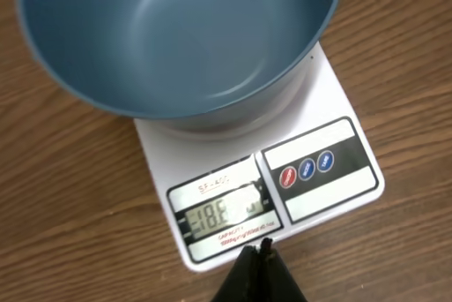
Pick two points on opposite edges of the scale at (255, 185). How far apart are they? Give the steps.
Physical size ≈ 15.1 cm
Edges: (160, 199), (356, 118)
Size in pixels = sqrt((356 - 160)^2 + (199 - 118)^2) = 212 px
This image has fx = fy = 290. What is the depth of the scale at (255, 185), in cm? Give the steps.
Distance from the camera = focal length * physical size / size in pixels = 290 * 15.1 / 212 = 20.7 cm
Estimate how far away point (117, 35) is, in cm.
19.7
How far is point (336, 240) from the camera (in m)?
0.209
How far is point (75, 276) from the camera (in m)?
0.215
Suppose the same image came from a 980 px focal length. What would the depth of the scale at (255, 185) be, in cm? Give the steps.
Distance from the camera = focal length * physical size / size in pixels = 980 * 15.1 / 212 = 69.8 cm
